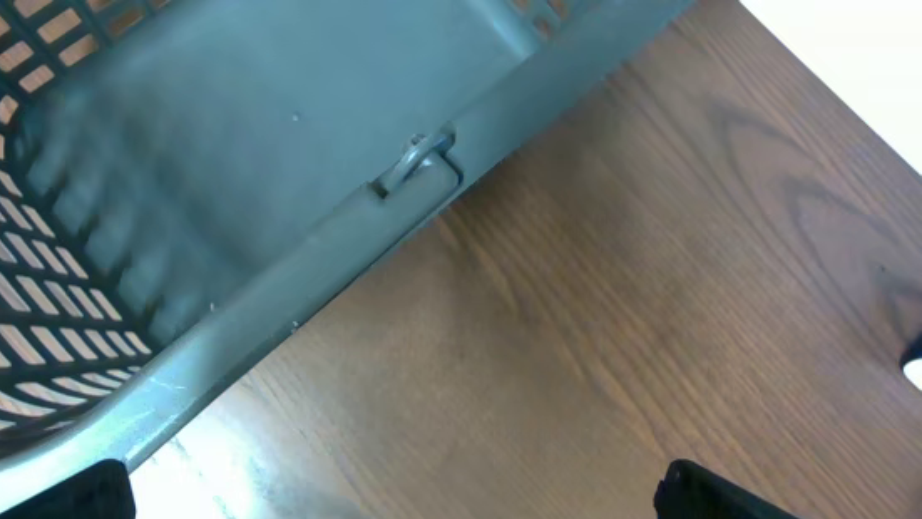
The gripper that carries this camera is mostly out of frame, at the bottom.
How far to go forward till I'm level with the grey plastic basket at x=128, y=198 in cm?
30.6 centimeters
Does the end effector have to travel left to line up with the grey plastic basket?
yes
